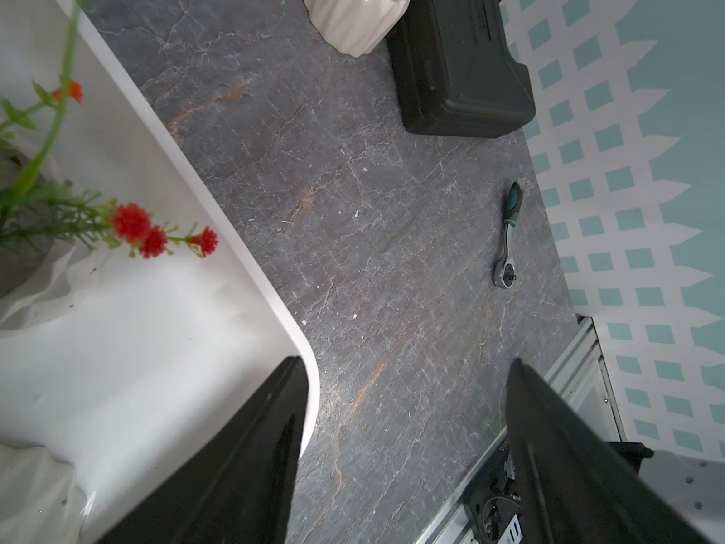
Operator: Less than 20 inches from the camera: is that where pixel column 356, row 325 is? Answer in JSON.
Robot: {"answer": true}
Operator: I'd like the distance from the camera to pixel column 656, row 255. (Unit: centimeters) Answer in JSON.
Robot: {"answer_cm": 46.7}
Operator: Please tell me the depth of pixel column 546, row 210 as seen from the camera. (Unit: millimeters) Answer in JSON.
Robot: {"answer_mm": 514}
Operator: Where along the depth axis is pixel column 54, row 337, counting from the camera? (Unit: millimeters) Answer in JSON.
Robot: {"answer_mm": 156}
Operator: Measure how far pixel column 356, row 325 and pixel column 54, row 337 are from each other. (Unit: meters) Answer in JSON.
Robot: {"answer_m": 0.208}
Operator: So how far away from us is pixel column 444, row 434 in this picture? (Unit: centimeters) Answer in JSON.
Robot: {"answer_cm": 34.2}
